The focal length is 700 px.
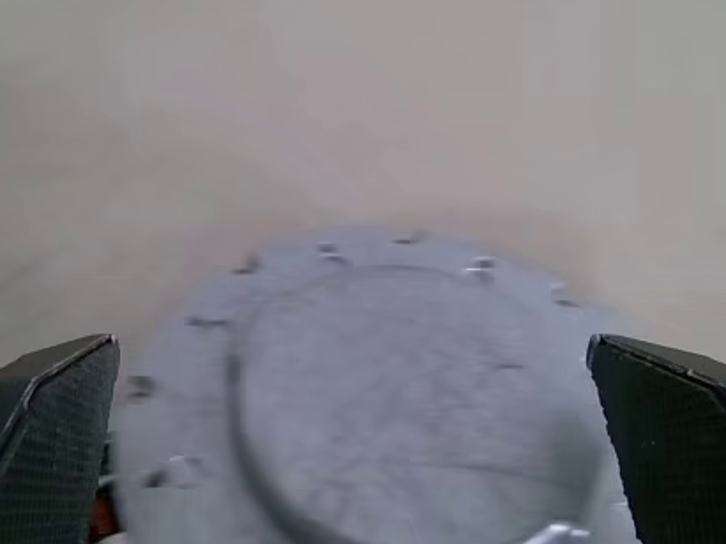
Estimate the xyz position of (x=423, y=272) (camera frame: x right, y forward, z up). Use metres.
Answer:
(0.010, 0.124, 0.000)

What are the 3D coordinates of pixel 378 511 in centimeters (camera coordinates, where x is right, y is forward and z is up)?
(0.2, 9.4, -3.2)

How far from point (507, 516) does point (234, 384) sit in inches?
1.75

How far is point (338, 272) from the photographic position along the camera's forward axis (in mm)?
126

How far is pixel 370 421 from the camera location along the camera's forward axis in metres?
0.10

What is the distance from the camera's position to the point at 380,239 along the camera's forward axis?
0.14 meters

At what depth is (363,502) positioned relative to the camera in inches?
3.71

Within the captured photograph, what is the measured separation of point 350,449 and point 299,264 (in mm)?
42

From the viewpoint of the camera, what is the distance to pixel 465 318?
116mm

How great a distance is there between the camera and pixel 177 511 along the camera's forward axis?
0.10 meters

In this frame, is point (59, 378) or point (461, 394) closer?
point (59, 378)

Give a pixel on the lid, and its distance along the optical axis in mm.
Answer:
(393, 449), 101 mm

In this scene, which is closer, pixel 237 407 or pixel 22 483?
pixel 22 483

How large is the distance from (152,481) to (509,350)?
0.06 meters

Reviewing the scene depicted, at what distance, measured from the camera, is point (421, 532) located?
92 millimetres

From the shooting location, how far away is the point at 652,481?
85mm

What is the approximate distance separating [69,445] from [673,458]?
0.07 metres
